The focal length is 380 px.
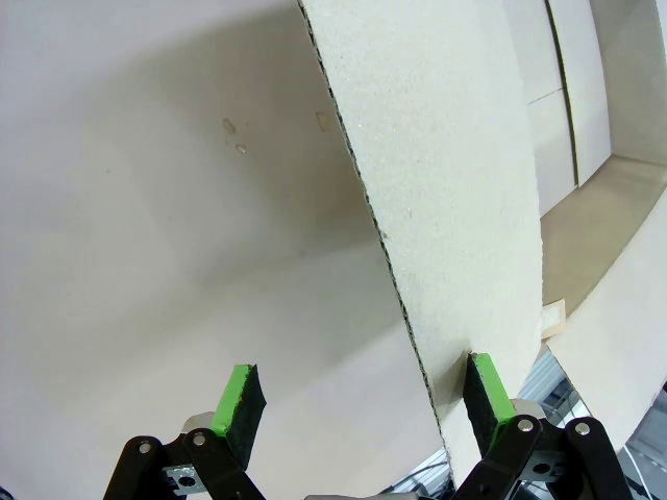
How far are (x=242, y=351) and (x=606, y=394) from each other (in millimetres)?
278

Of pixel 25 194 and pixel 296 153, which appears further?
pixel 296 153

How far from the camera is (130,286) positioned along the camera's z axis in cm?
20.1

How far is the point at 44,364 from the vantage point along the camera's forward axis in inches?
7.27

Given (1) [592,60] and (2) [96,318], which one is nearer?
(2) [96,318]

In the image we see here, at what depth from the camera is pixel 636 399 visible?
22.0cm

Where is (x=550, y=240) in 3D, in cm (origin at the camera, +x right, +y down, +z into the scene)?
(21.3, -1.5, 32.8)

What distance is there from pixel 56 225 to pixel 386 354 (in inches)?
10.55

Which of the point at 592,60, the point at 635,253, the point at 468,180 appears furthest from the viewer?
the point at 592,60

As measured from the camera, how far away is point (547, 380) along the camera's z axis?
861 millimetres

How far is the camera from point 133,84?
168mm

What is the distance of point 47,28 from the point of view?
13.1cm

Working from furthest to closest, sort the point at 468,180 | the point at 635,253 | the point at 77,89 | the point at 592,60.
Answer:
the point at 592,60
the point at 635,253
the point at 77,89
the point at 468,180

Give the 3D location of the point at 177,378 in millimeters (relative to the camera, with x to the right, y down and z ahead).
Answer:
(-106, 84, 234)

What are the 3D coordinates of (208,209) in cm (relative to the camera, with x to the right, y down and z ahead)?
(-7.2, -2.7, 21.1)

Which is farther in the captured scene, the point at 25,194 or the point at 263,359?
the point at 263,359

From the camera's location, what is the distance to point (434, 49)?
0.098 metres

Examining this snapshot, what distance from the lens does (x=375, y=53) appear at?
0.285 feet

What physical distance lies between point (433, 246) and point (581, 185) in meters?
0.386

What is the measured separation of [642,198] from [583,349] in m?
0.221

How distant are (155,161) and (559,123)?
1.241 ft

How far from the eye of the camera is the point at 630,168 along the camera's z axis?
0.371 metres

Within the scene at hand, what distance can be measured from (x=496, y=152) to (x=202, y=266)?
0.173 metres
